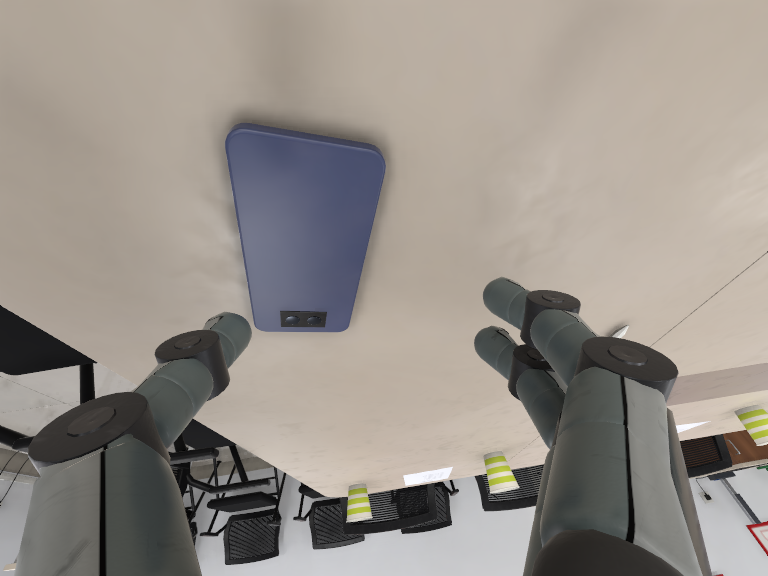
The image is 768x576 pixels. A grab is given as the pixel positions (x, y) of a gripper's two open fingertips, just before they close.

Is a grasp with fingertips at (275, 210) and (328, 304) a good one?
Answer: No

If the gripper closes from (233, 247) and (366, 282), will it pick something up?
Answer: Yes

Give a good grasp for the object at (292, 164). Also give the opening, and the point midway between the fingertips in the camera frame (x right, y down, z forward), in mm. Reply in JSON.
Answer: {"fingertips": [[229, 250], [374, 260]], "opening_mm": 90, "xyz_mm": [-50, -21, 193]}

